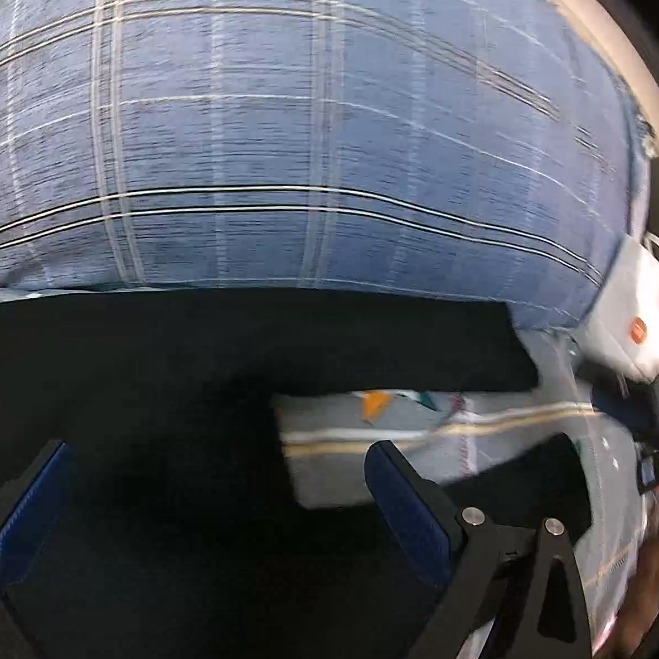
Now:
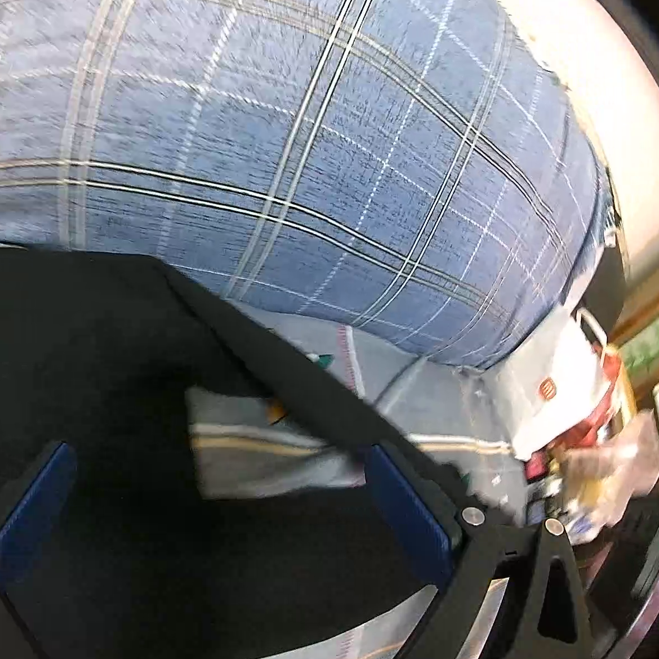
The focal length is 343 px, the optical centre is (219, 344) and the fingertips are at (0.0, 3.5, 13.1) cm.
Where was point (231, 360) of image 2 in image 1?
[315, 362]
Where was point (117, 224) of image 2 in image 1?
[172, 248]
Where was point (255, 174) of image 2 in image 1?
[292, 167]
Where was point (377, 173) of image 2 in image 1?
[412, 136]
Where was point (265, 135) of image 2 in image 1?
[289, 126]
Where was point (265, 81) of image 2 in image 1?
[271, 73]
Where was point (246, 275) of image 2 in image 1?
[313, 275]
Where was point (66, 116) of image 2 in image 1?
[93, 155]
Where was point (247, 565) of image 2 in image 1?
[353, 576]
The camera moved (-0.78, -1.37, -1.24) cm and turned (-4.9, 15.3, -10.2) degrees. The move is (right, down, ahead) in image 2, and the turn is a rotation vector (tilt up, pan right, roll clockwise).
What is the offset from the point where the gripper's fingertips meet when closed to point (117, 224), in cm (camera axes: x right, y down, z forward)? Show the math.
Same point in image 1: (172, 248)
Lens distortion: too large to triangulate
Depth ≈ 23.7 cm
Right of the camera ≈ -7.6 cm
Down from the camera ≈ -9.0 cm
Offset = (right, down, depth) - fingertips = (-7.6, -9.0, 23.7) - (0.0, 3.5, 13.1) = (-7.6, -12.5, 10.6) cm
Would closing now pinch that exact spot? no
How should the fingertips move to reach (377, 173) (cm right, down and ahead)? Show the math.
Same point in image 1: (412, 136)
Lens distortion: too large to triangulate
Depth ≈ 22.6 cm
Right of the camera ≈ 12.6 cm
Down from the camera ≈ -13.6 cm
Offset = (right, down, depth) - fingertips = (12.6, -13.6, 22.6) - (0.0, 3.5, 13.1) = (12.6, -17.1, 9.5) cm
Would closing now pinch that exact spot? no
